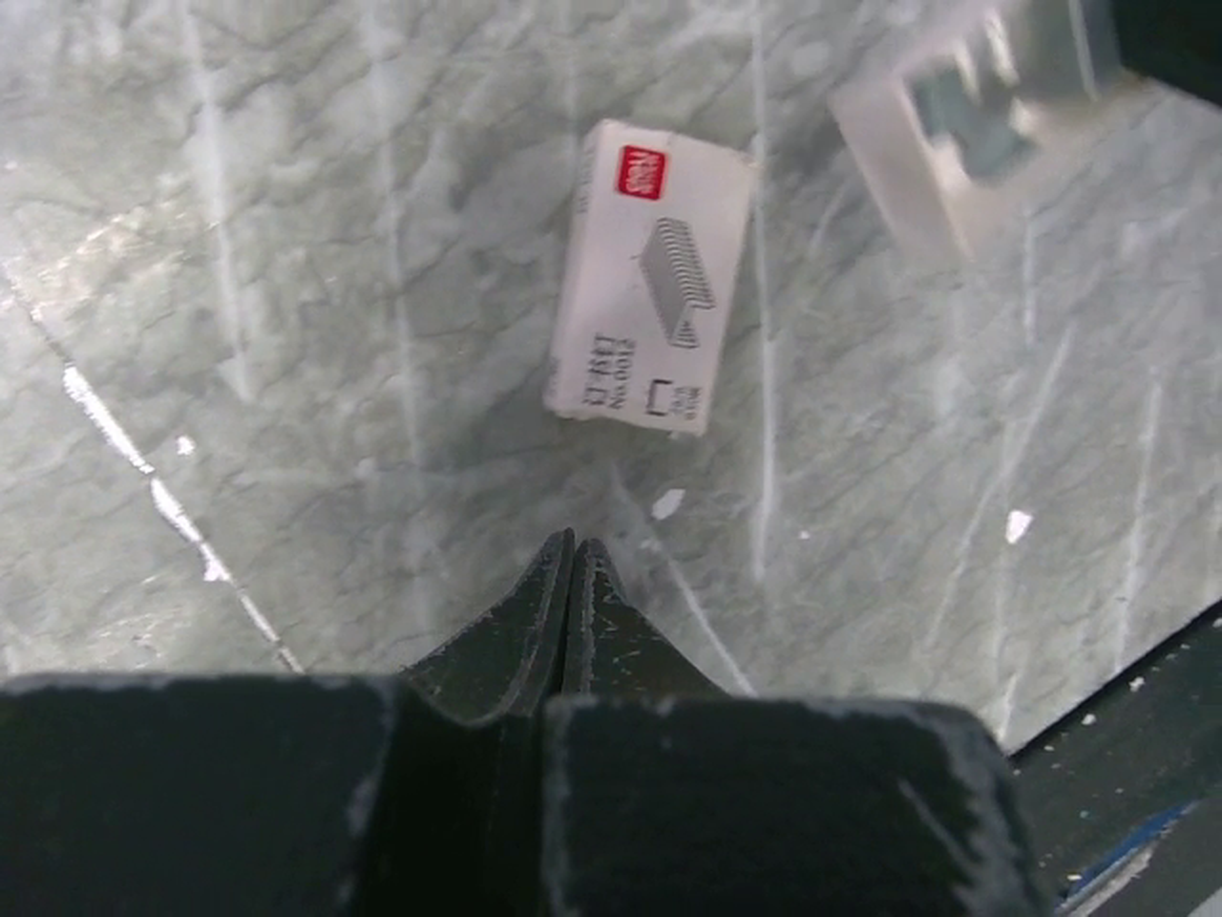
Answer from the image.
Looking at the picture, what's the actual width of the small white staple box?
Answer:
0.031 m.
Measure longest side of the small white staple box.
Answer:
0.052 m.
